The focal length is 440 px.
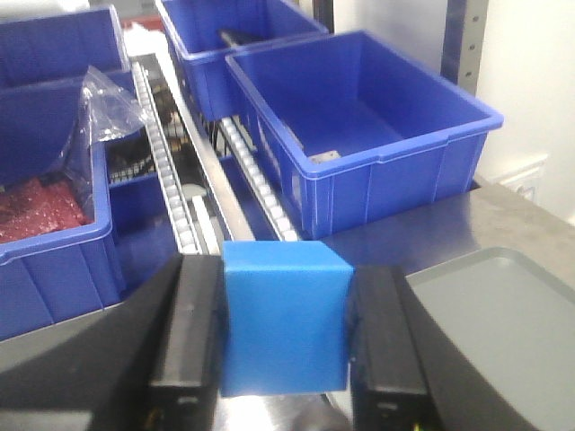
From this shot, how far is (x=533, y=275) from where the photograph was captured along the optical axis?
60.2 cm

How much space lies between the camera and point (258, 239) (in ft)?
2.60

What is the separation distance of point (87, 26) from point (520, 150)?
1.14 m

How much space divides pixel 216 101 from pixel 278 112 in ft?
0.47

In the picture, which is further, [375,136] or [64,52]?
[64,52]

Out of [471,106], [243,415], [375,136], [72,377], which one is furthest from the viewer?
[375,136]

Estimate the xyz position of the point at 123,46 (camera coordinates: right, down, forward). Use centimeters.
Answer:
(-34.8, -33.4, 100.9)

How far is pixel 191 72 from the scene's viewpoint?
3.192ft

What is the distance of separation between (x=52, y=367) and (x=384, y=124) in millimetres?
982

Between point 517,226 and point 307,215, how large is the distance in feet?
1.07

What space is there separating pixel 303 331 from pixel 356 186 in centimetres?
58.0

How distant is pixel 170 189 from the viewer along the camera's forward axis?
0.87 m

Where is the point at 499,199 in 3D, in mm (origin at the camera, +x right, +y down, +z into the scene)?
(374, 9, 760)

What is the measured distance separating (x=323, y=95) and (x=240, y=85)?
0.880 feet

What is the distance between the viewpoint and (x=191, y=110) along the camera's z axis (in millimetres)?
1048

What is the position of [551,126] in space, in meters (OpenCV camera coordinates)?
(0.653, -0.164, 1.080)

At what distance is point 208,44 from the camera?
4.319ft

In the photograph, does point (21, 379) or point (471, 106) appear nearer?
point (21, 379)

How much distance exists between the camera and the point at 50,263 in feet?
1.82

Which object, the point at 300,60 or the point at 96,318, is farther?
the point at 300,60

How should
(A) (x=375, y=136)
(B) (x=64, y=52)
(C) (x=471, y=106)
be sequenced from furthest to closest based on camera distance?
(B) (x=64, y=52)
(A) (x=375, y=136)
(C) (x=471, y=106)

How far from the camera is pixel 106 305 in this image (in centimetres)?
64.0

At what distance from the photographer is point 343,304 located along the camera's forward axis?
117mm
